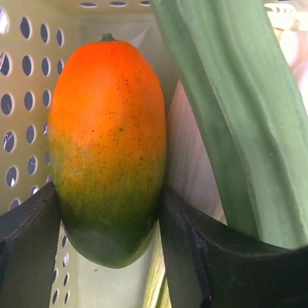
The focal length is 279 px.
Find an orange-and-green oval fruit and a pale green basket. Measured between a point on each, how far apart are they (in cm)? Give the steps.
Orange-and-green oval fruit: at (107, 115), depth ≈ 10.6 cm
Pale green basket: at (20, 96), depth ≈ 11.8 cm
Offset in the image plane ≈ 3.8 cm
Depth offset = 11.8 - 10.6 = 1.2 cm
Straight-line distance = sqrt(offset in the image plane^2 + depth offset^2) = sqrt(3.8^2 + 1.2^2) = 4.0 cm
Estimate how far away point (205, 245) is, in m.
0.072
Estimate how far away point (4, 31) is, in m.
0.104
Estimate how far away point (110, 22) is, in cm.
15.4
